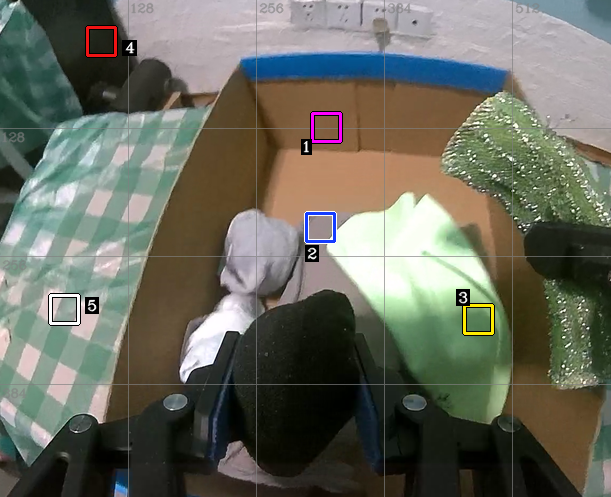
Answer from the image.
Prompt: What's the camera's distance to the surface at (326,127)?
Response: 29.0 cm

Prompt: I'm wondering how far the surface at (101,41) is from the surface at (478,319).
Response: 98.6 cm

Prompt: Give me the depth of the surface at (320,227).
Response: 25.1 cm

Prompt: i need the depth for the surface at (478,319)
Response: 16.0 cm

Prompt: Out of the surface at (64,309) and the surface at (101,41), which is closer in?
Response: the surface at (64,309)

